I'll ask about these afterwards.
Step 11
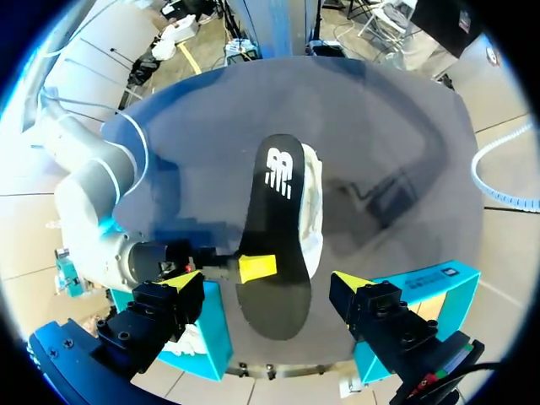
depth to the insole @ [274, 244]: 186 mm
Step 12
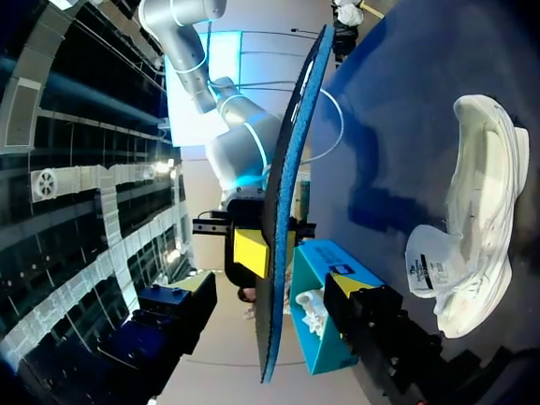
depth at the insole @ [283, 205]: 85 mm
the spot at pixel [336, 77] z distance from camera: 589 mm
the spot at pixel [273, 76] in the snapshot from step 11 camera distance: 400 mm
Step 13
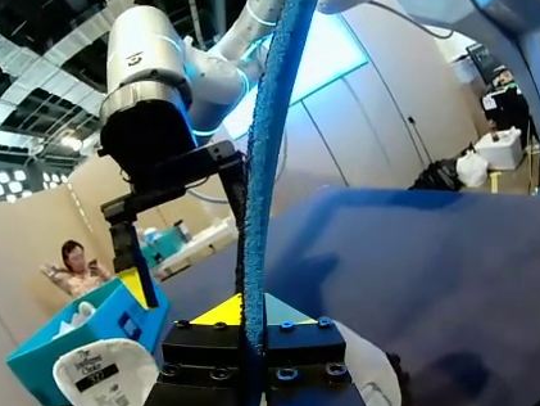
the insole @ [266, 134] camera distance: 65 mm
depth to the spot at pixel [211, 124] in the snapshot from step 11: 430 mm
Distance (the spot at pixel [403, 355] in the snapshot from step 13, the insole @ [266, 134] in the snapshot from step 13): 249 mm
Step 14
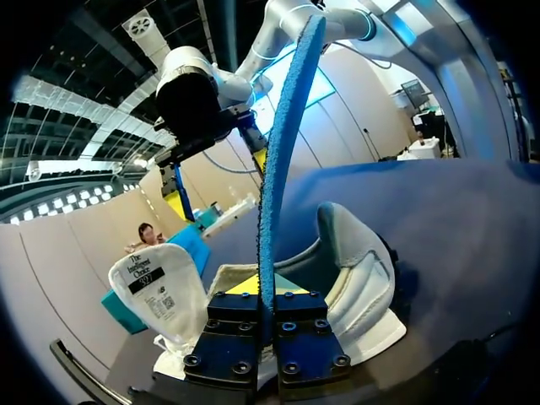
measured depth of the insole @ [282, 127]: 61 mm
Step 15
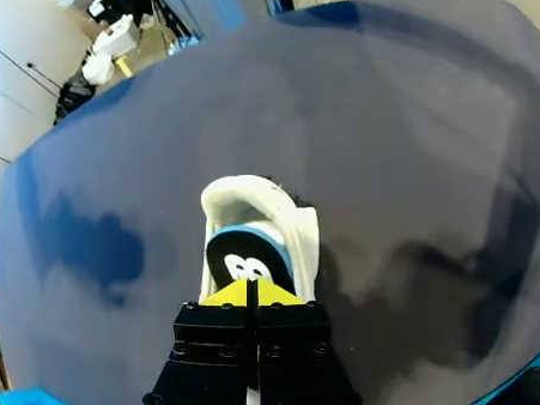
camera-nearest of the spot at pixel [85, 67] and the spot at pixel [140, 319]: the spot at pixel [140, 319]
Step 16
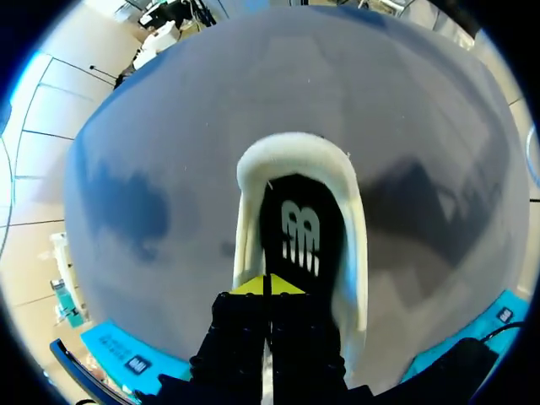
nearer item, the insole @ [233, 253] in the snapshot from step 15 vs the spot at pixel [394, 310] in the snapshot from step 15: the insole @ [233, 253] in the snapshot from step 15
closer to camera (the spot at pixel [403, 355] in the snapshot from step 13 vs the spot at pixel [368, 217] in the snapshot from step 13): the spot at pixel [403, 355] in the snapshot from step 13
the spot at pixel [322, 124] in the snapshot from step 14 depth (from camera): 2012 mm
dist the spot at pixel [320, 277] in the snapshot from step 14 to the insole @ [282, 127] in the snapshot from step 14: 130 mm
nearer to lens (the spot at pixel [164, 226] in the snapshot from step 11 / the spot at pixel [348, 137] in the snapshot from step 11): the spot at pixel [348, 137] in the snapshot from step 11
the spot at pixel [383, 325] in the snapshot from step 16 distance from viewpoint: 151 mm
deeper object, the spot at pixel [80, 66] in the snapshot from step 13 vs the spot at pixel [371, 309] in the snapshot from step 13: the spot at pixel [80, 66] in the snapshot from step 13
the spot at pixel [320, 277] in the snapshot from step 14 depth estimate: 144 mm
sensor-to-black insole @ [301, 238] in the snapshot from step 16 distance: 129 mm
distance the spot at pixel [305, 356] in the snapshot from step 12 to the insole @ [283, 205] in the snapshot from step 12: 607 mm
